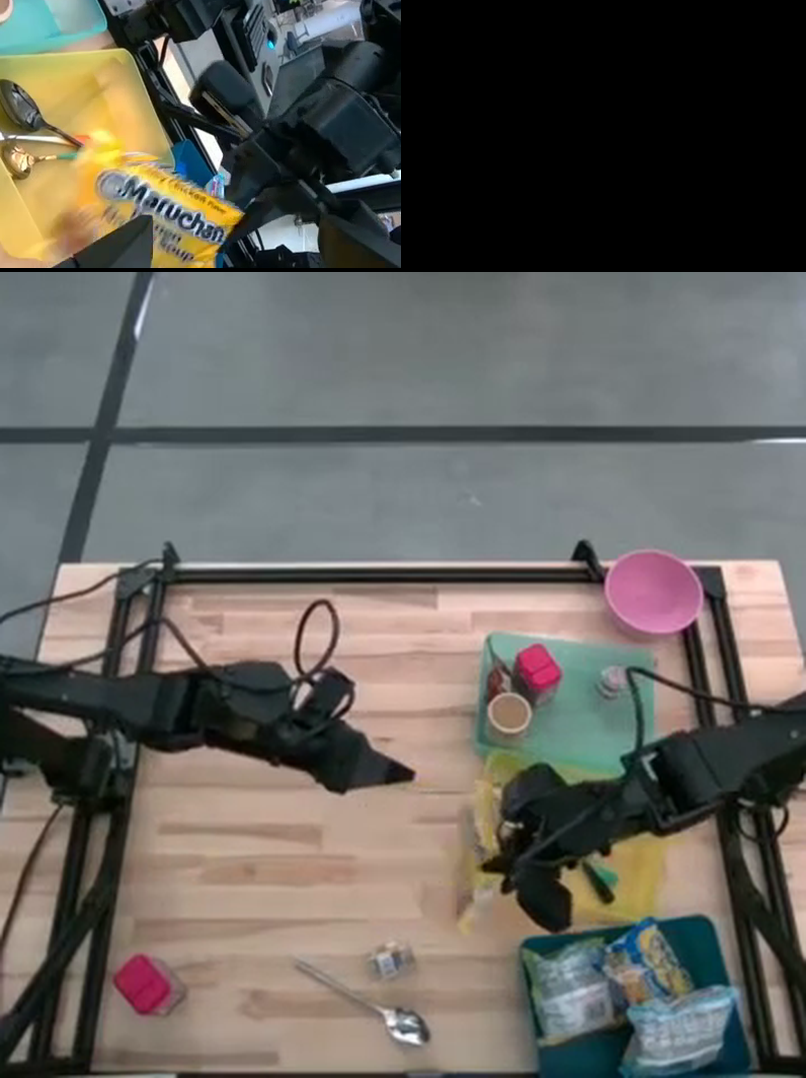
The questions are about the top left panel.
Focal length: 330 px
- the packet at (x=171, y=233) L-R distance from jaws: left by 3.7 centimetres
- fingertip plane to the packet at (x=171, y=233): 10.2 centimetres
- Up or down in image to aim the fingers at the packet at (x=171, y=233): down
